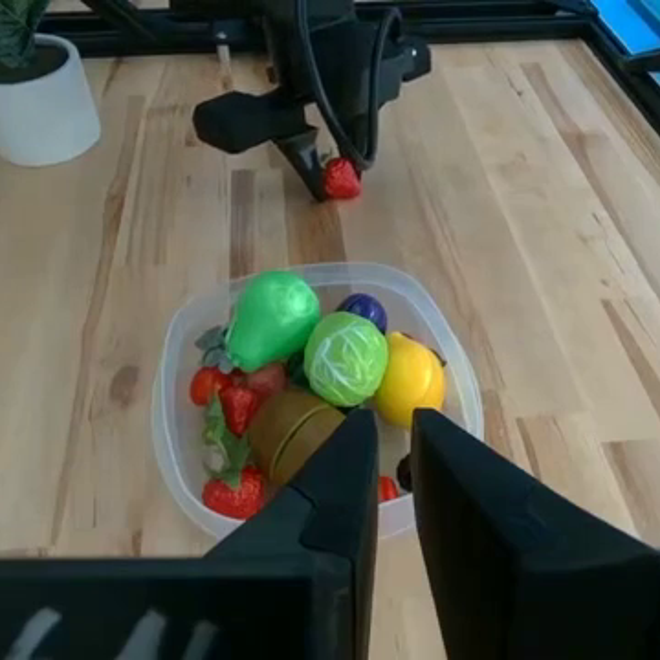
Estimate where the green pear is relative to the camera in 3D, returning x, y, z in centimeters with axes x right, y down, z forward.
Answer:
(-4.0, -0.9, 34.4)
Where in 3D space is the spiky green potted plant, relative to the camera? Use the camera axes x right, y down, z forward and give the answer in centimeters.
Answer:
(-26.5, -21.2, 49.9)
